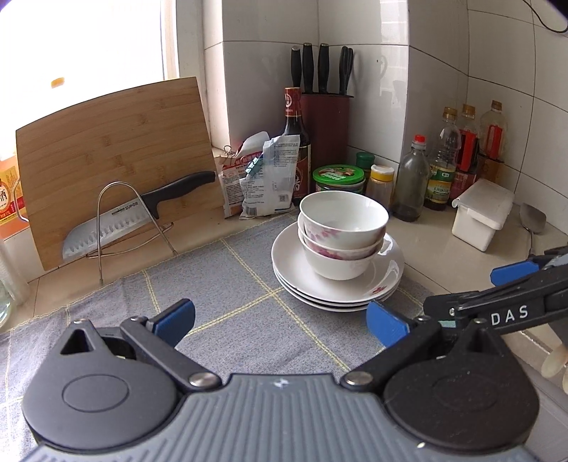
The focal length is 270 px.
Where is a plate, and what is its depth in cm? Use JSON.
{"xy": [383, 273], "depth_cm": 33.6}
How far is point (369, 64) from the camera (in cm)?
44.0
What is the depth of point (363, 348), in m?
0.27
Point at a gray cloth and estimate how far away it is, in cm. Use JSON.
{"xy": [251, 328], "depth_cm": 30.5}
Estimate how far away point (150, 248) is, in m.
0.44
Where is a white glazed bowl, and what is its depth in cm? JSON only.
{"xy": [340, 270], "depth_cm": 30.3}
